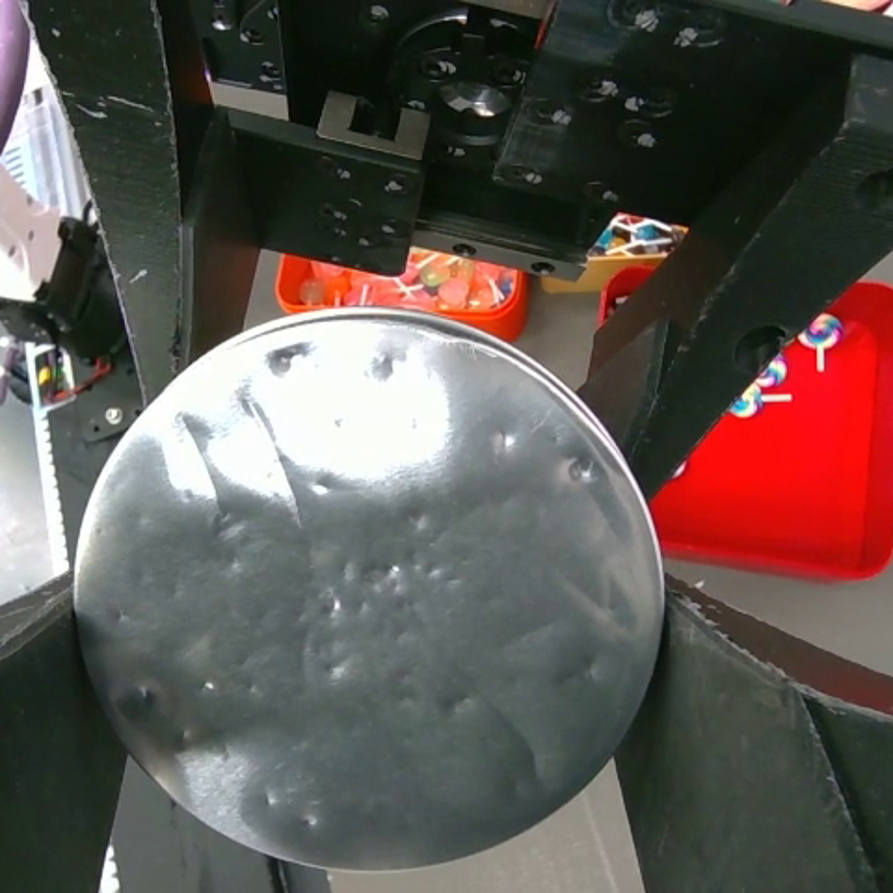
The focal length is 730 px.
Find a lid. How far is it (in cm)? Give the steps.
Location: (363, 614)
Edge pixels: (167, 389), (573, 796)
Apparent span = √((573 - 167)² + (796 - 389)²) = 575 px
True span ≈ 8.2 cm
Distance from the camera = focal length · true span / apparent span = 730 · 8.2 / 575 = 10.4 cm
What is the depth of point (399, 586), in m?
0.101
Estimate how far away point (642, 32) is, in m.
0.098
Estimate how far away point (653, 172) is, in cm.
12.5
